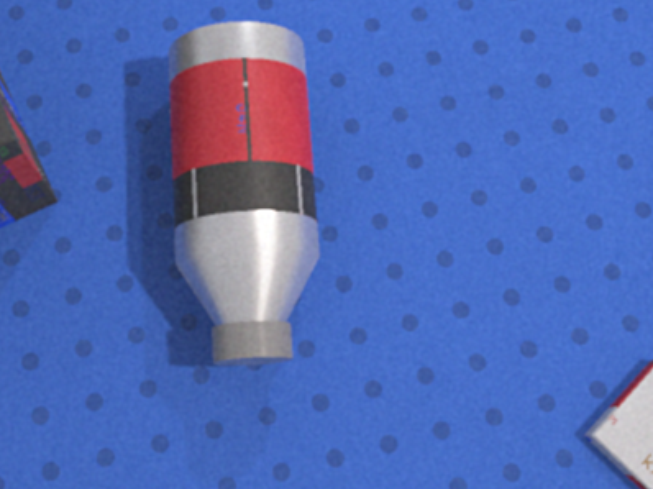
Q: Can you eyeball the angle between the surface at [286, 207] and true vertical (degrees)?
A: 57 deg
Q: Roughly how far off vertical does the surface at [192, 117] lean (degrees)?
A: 48 deg
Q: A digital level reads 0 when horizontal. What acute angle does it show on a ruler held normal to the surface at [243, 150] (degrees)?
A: 89 deg
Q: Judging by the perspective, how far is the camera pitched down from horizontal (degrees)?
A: 77 deg
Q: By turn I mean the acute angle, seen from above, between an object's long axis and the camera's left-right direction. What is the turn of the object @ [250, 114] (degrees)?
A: 86 deg
